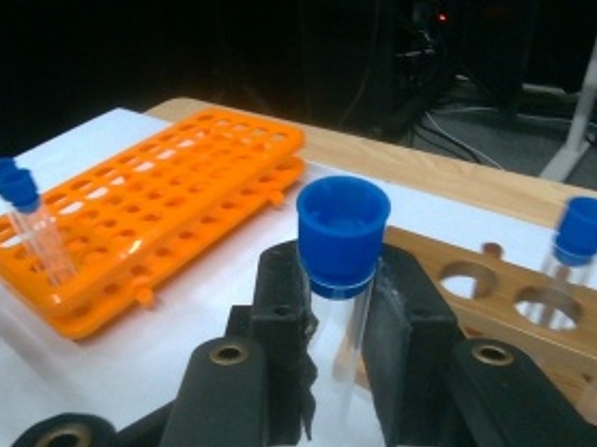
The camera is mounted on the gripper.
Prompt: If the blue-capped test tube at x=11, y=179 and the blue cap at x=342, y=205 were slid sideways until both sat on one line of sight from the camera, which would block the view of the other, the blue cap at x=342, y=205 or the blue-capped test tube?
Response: the blue cap

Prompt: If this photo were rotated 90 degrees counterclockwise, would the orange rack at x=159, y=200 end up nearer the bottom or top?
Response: bottom

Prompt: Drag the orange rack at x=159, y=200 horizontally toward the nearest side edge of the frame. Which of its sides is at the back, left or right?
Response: right

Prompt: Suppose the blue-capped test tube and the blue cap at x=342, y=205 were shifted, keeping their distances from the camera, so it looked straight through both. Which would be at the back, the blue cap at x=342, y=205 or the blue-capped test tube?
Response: the blue-capped test tube

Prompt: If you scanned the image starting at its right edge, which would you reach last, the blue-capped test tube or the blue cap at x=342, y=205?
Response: the blue-capped test tube

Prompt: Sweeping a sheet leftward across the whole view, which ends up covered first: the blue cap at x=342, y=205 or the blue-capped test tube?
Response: the blue cap

